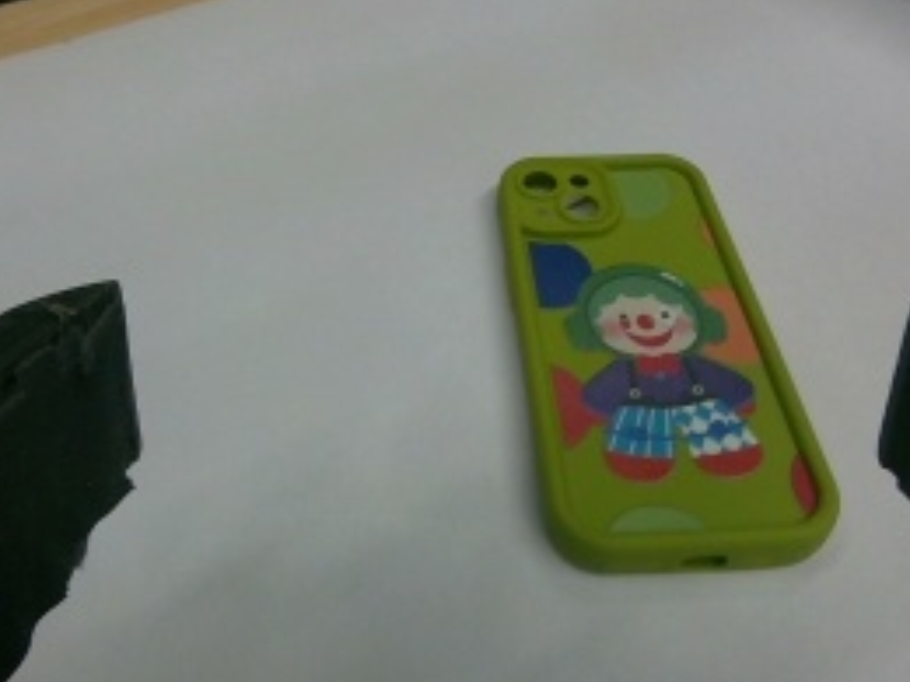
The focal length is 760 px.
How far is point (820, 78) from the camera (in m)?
0.338
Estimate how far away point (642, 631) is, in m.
0.184
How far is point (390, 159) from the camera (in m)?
0.303
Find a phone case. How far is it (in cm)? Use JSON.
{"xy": [687, 484], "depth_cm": 19.8}
